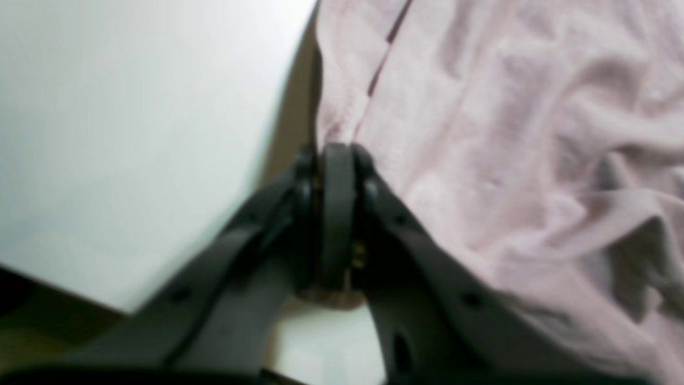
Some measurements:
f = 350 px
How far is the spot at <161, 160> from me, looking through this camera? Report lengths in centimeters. 13.2 cm
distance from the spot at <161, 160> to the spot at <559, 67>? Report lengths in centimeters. 20.2 cm
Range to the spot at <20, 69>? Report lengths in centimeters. 11.4 cm
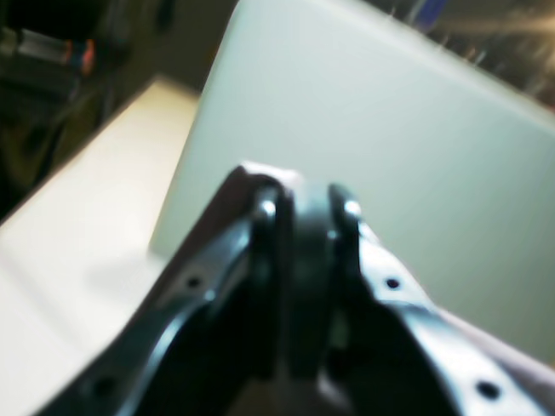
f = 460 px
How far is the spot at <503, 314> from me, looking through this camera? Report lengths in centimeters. 74.0 cm
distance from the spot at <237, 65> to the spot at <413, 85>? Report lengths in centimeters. 23.2 cm
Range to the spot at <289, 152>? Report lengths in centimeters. 66.6 cm
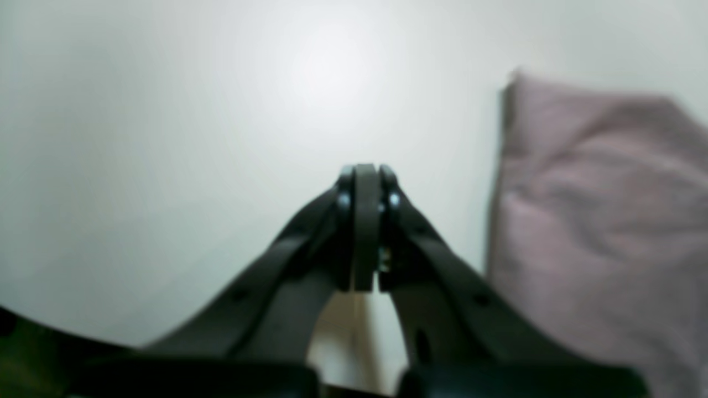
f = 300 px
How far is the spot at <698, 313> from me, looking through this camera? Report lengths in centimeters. 16.1 cm
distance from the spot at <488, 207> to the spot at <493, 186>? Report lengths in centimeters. 1.1 cm
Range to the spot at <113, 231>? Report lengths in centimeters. 13.8 cm
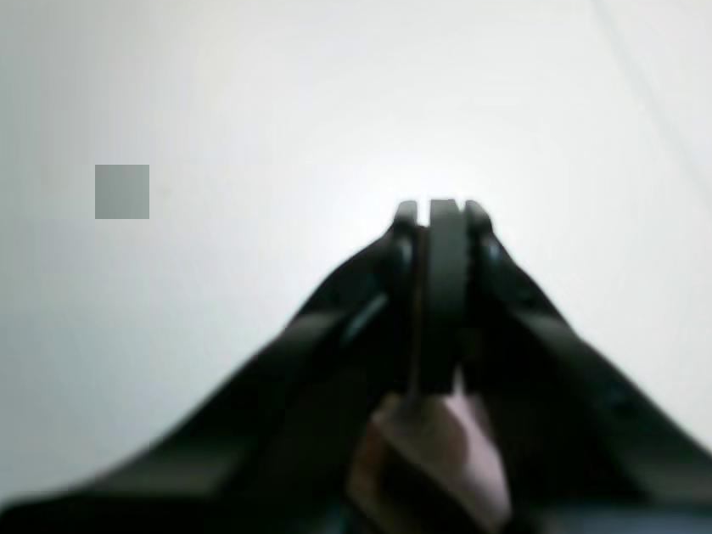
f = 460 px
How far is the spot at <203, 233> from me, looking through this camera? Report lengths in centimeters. 22.3 cm
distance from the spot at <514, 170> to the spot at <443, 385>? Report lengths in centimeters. 19.7 cm
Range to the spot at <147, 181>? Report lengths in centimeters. 22.6 cm
